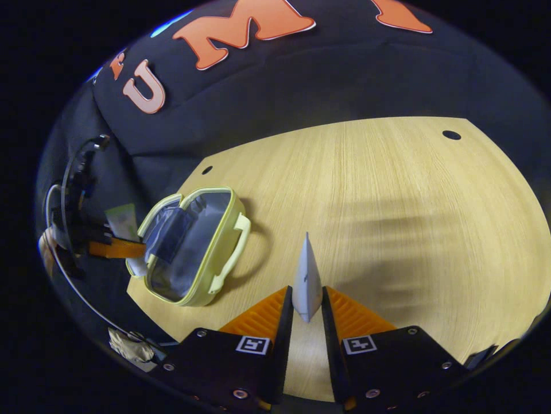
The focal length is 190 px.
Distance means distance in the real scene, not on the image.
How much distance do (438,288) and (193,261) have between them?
1.455 feet

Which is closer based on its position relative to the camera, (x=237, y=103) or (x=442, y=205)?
(x=442, y=205)

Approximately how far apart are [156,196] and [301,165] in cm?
86.7

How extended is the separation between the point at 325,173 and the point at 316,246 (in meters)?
0.19

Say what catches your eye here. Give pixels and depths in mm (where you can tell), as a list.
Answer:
- white tube [307,270]
- wooden table [394,190]: 277 mm
- suitcase [222,253]: 306 mm

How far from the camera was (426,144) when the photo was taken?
30.2 cm

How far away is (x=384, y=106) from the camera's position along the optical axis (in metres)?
0.40

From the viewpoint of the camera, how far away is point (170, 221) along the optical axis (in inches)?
16.18

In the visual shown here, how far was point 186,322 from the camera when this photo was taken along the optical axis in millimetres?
286

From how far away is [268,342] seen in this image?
64 millimetres

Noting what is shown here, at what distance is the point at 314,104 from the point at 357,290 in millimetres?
542

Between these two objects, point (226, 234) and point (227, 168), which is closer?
point (226, 234)

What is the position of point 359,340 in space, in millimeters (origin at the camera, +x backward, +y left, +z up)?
(-57, -35, -70)

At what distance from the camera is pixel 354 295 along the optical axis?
0.668 feet

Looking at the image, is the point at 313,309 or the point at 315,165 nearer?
the point at 313,309

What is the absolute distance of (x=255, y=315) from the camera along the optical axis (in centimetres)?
9.6

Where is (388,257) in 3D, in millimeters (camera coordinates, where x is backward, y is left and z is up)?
(-214, -155, -81)

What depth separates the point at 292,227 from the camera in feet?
1.08
